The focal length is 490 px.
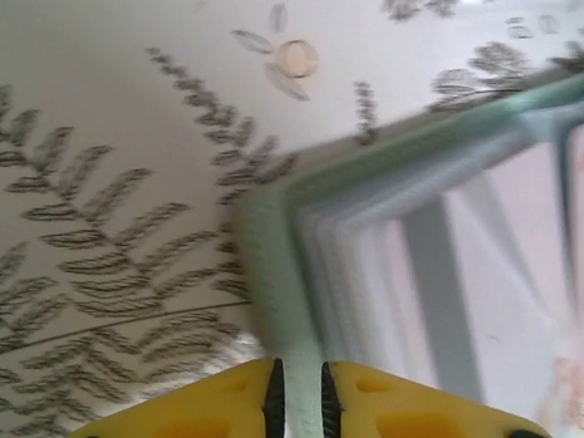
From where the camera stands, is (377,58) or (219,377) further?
(377,58)

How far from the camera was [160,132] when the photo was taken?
8.9cm

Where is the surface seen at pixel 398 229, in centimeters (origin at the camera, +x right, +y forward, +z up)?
(2.1, 9.7, -0.2)

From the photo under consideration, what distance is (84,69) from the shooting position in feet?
0.268

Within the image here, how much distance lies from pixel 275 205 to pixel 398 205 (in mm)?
25

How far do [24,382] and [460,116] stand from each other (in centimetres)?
10.8

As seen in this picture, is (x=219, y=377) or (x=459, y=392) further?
(x=459, y=392)

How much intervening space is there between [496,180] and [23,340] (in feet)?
0.329

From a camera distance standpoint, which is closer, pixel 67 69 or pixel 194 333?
pixel 67 69

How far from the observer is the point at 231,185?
9.7 centimetres

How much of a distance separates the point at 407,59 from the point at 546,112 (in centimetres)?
4.0

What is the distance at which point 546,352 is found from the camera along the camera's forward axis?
12.8cm

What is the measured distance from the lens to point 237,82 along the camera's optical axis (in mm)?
93

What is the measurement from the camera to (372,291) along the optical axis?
97mm

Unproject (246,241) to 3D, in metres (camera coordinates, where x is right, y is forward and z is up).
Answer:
(-0.009, 0.101, -0.005)

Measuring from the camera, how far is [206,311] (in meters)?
0.101

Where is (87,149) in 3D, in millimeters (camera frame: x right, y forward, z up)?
(-36, 85, 12)

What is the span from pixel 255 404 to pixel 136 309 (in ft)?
0.115

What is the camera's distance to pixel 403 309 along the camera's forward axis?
0.332 feet

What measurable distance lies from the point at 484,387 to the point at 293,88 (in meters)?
0.084

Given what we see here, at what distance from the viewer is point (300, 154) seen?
102mm
